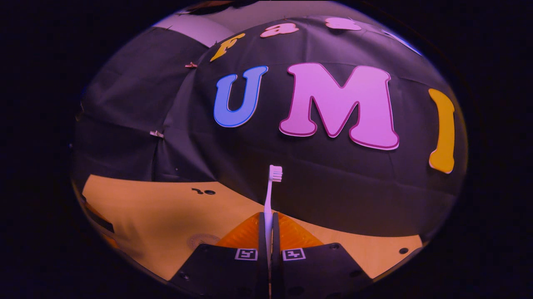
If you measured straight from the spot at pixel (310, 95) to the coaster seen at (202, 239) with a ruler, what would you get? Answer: About 53.6 cm apart.
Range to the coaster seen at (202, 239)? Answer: Around 22.5 cm.
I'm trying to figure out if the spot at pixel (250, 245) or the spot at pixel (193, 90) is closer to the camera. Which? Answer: The spot at pixel (250, 245) is closest.
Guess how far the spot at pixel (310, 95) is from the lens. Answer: Close to 35.4 cm.
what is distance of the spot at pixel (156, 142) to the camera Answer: 74.1 cm, roughly.
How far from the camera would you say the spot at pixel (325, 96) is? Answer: It's 32.6 cm away.
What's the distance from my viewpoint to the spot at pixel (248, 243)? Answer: Somewhere near 7.3 cm.
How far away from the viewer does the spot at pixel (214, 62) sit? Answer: That's 66.2 cm.
